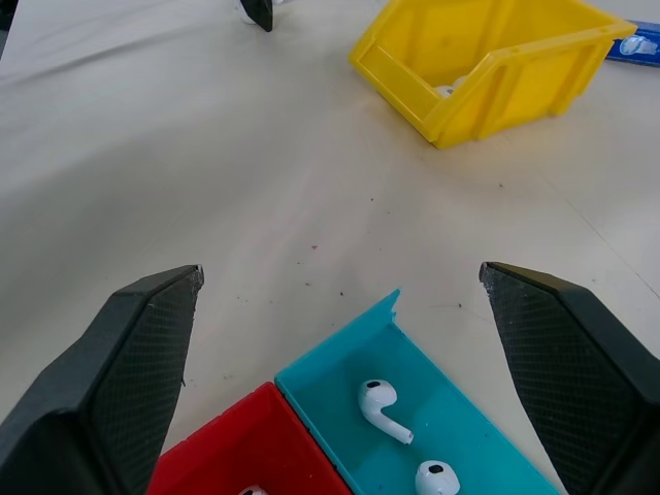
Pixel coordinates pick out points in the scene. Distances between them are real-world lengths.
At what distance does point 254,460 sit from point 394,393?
6.7cm

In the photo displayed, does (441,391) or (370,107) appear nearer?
(441,391)

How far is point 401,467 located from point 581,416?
12.6 cm

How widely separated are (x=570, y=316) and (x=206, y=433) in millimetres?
138

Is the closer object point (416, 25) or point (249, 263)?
point (249, 263)

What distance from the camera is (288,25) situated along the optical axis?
0.453 metres

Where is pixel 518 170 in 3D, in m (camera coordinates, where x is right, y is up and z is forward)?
(0.154, 0.060, 0.321)

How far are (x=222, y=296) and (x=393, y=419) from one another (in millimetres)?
113

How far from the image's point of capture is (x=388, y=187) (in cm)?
29.8

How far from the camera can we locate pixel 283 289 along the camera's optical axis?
0.238 meters

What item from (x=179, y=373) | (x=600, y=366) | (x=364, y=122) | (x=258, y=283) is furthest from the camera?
(x=364, y=122)

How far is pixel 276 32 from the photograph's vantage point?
44.1cm

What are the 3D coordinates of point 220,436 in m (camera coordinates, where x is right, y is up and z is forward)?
(-0.042, -0.077, 0.163)

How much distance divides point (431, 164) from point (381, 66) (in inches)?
3.69

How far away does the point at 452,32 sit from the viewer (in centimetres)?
37.2

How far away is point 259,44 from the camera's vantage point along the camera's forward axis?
0.421 meters

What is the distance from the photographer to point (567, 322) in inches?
2.76

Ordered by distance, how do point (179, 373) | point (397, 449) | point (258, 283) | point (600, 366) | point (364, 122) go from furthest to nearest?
1. point (364, 122)
2. point (258, 283)
3. point (397, 449)
4. point (179, 373)
5. point (600, 366)

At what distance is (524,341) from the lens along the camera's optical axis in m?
0.083

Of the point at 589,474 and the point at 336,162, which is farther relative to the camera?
the point at 336,162

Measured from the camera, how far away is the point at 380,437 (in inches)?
7.08

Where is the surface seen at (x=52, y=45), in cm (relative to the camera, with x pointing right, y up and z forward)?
(-27.3, 20.1, 40.4)
